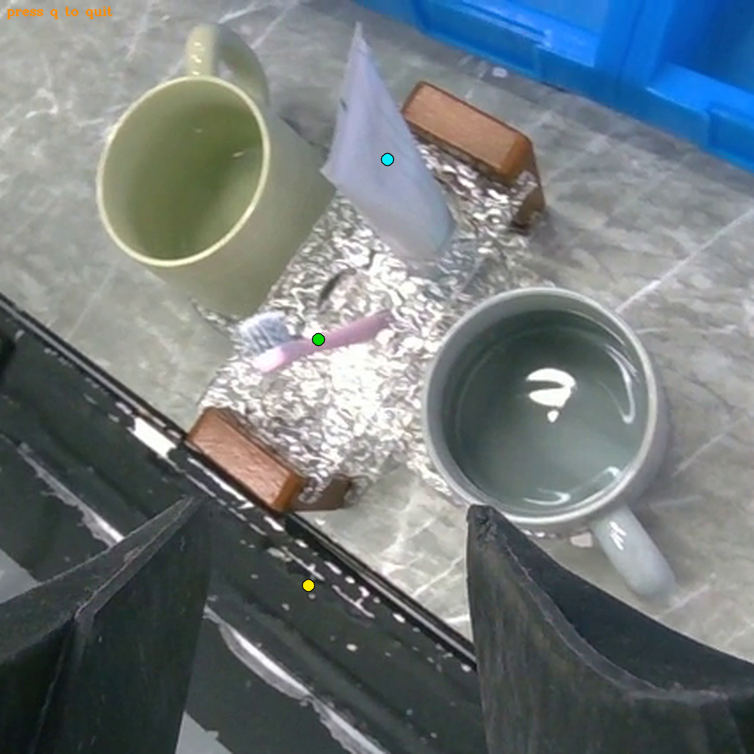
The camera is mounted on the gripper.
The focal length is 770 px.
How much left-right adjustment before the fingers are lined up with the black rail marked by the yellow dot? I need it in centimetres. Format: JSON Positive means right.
{"right_cm": -2.4}

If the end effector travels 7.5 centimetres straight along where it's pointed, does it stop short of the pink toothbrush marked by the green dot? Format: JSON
{"result": true}

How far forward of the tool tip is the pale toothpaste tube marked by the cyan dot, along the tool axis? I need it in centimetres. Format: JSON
{"result_cm": 16.0}

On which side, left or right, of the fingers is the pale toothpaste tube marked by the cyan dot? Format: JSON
{"result": "right"}

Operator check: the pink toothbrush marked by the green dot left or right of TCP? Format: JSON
{"result": "left"}

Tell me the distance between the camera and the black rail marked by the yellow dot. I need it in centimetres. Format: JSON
{"result_cm": 40.6}

